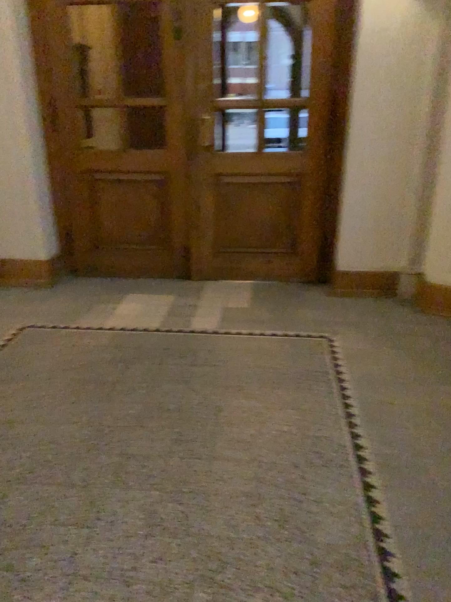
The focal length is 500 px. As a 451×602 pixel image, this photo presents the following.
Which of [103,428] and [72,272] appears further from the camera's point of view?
[72,272]

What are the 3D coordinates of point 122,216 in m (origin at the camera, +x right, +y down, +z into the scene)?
(-0.86, -0.66, 4.20)

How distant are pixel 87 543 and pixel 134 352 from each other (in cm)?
142

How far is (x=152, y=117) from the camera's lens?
3.90m

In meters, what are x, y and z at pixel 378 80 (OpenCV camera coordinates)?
(1.06, -1.48, 3.44)

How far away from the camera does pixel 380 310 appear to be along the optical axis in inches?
145

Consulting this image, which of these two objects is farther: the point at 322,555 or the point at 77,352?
the point at 77,352

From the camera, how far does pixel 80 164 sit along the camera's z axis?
4.02 m

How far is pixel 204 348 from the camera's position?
10.3 feet

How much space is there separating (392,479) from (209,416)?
2.92 feet

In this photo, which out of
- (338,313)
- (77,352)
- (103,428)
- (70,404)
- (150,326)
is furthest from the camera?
(338,313)

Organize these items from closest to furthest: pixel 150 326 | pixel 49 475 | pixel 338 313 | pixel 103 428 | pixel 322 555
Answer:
pixel 322 555, pixel 49 475, pixel 103 428, pixel 150 326, pixel 338 313

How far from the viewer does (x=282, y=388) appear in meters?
2.70

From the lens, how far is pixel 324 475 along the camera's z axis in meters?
2.08

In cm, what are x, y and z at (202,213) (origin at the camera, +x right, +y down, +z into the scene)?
(-19, -66, 411)

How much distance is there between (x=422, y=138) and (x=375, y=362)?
1.63 meters

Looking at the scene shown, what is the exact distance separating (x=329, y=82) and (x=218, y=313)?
1.89 m

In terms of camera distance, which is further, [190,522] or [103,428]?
[103,428]

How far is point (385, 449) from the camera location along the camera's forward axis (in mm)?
2227

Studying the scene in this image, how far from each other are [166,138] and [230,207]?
0.73 meters

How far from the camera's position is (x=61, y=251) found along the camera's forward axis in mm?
4215

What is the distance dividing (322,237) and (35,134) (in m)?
2.45

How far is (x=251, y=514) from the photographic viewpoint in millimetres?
1885
